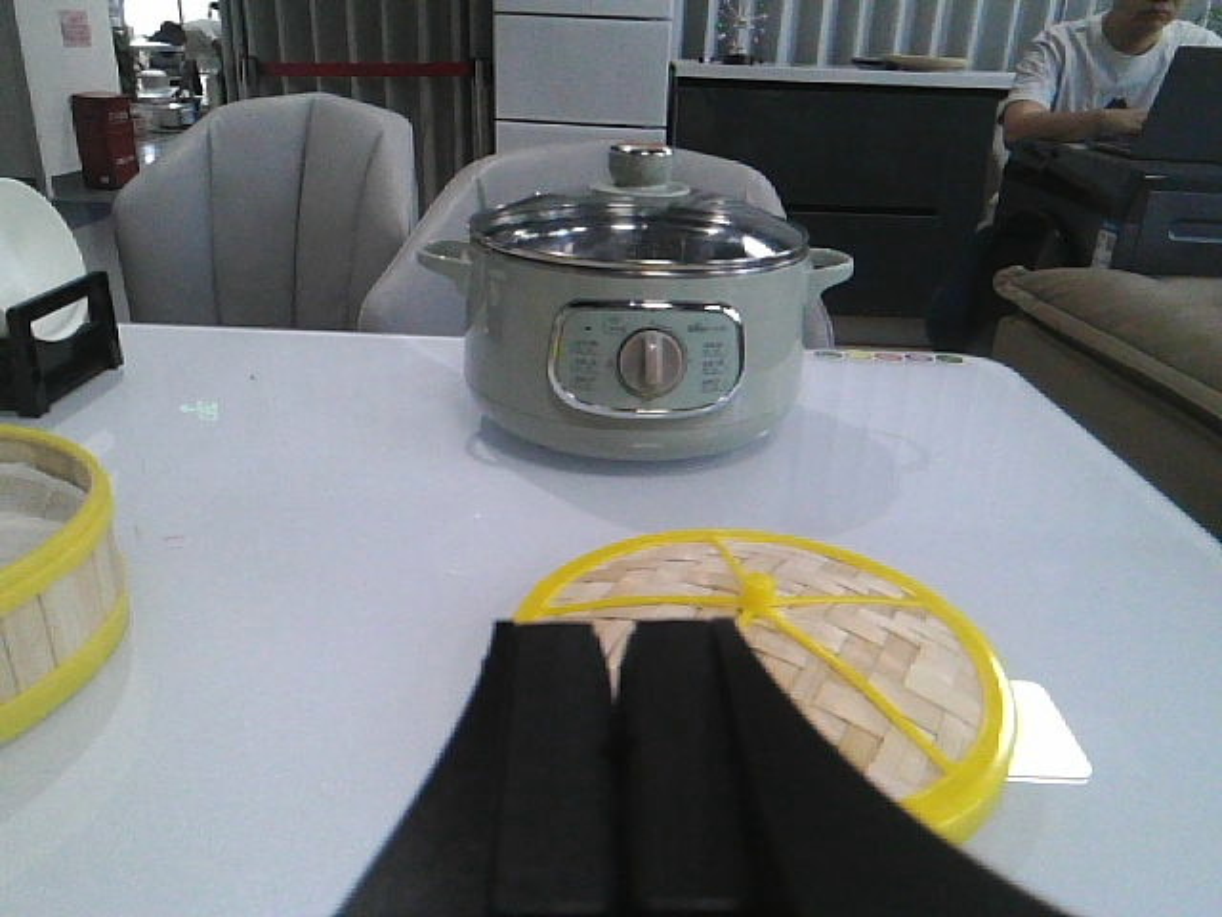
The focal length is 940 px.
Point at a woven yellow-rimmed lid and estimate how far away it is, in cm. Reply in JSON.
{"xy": [884, 667], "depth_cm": 38.7}
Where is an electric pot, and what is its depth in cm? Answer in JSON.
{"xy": [638, 314], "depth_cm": 56.3}
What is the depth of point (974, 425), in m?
0.737
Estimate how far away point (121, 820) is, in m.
0.340
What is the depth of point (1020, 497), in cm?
62.0
